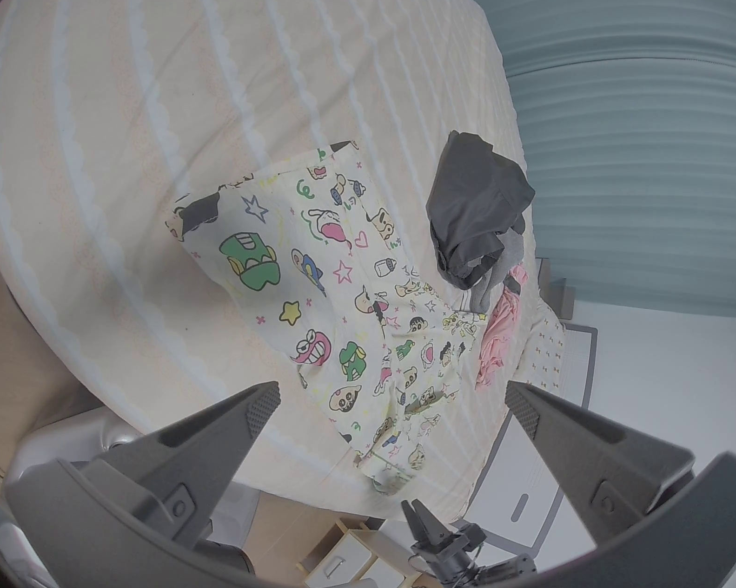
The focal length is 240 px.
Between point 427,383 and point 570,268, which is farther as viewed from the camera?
point 570,268

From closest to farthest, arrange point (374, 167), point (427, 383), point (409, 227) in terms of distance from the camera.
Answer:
point (374, 167), point (409, 227), point (427, 383)

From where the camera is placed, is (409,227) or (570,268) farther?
(570,268)

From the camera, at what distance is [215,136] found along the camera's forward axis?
6.70 inches

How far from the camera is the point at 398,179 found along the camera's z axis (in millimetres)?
339

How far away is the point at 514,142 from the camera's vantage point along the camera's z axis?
0.787 metres

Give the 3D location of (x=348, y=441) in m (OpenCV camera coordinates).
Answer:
(-0.031, 0.218, 0.329)

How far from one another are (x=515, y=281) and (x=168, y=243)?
2.965ft

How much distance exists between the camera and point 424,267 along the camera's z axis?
0.416 metres

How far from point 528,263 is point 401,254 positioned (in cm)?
108.5

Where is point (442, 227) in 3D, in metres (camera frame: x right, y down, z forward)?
(0.132, -0.117, 0.403)

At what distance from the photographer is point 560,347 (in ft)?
4.262

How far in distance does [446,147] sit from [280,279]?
0.421 metres

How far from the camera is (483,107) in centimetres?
53.1

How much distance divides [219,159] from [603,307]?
2380 mm

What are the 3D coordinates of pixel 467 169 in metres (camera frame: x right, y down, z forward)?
(0.182, -0.228, 0.386)

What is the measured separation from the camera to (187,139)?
15.5cm

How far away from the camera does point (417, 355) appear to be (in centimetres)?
43.4

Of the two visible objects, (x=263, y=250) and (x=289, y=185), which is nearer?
(x=263, y=250)

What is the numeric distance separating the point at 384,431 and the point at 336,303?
0.784 ft

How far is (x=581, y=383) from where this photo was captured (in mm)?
1113

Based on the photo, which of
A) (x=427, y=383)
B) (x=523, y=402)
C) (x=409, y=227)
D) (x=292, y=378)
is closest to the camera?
(x=523, y=402)

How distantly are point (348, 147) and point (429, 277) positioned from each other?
0.266 m
